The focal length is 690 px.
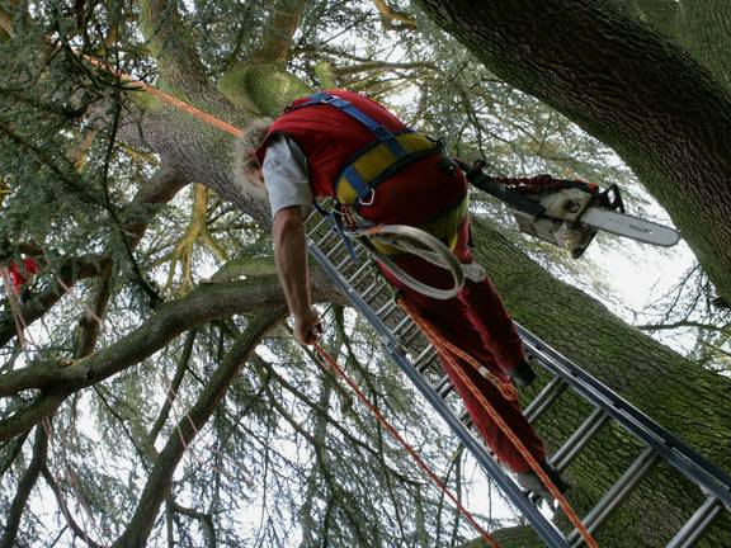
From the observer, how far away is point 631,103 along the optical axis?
6.01 ft

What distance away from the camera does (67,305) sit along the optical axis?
16.9ft

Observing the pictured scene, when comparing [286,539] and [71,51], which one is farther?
[286,539]

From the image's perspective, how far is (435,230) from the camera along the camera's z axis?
2060 millimetres

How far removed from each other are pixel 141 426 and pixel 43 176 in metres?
2.84

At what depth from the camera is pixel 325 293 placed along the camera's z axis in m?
3.39

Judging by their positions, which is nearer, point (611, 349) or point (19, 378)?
point (611, 349)

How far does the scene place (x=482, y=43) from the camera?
171cm

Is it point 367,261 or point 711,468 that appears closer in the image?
point 711,468

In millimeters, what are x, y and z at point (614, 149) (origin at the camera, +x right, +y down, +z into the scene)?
(742, -372, 2079)

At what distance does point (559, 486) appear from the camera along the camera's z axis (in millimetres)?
2014

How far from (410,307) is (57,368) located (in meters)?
1.83

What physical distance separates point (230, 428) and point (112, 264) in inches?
63.4

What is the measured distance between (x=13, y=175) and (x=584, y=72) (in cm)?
191

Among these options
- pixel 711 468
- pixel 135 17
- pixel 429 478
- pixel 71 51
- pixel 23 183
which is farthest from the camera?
pixel 429 478

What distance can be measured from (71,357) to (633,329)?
9.53 ft

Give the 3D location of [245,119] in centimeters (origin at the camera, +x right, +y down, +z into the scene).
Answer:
(-62, -80, 361)

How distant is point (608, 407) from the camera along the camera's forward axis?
1891mm

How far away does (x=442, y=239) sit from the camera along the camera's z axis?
2103mm

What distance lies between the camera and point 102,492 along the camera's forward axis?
4.61 metres

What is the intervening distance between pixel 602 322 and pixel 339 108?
1.28 m

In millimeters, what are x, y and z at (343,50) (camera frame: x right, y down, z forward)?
(-168, -1692, 5244)

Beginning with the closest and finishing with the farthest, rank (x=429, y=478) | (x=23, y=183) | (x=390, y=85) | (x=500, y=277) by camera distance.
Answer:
(x=23, y=183)
(x=500, y=277)
(x=429, y=478)
(x=390, y=85)
